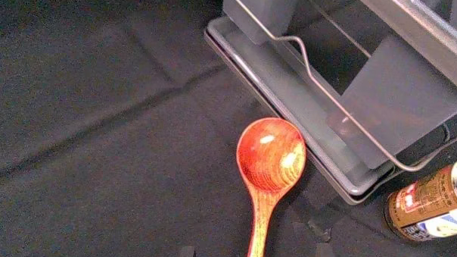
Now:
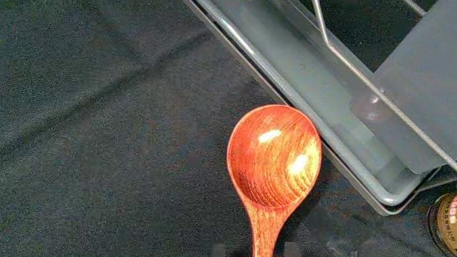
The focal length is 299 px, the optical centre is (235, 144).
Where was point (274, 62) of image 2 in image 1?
[273, 89]
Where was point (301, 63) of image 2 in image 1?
[293, 91]
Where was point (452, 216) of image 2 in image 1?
[398, 202]
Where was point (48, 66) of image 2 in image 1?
[104, 81]
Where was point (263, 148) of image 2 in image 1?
[263, 148]
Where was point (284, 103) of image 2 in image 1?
[279, 119]
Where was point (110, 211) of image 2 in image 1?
[147, 189]
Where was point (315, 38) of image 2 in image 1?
[303, 73]
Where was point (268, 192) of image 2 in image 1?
[265, 180]
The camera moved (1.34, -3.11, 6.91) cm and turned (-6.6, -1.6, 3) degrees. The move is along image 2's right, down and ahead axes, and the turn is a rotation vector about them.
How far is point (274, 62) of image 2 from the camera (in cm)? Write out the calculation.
Same point in image 1: (273, 89)
Lens distortion: small
With the camera's turn undone = (273, 89) rotated by (6.6, 1.6, -3) degrees = (279, 50)
Parallax in y = 50 − 62 = -12 px
Pixels from centre = 50 − 144 = -94 px
Depth = (focal length × move down − pixels from centre × move ahead) / parallax = (299 × (-3.11) − (-94) × 6.91) / (-12) = (-929.89 − (-649.54)) / (-12) = -280.35 / (-12) = 23.4 cm
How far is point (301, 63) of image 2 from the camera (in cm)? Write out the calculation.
Same point in image 1: (293, 91)
Lens distortion: small
With the camera's turn undone = (293, 91) rotated by (6.6, 1.6, -3) degrees = (300, 51)
Parallax in y = 51 − 63 = -12 px
Pixels from centre = 51 − 144 = -93 px
Depth = (focal length × move down − pixels from centre × move ahead) / parallax = (299 × (-3.11) − (-93) × 6.91) / (-12) = (-929.89 − (-642.63)) / (-12) = -287.26 / (-12) = 23.9 cm
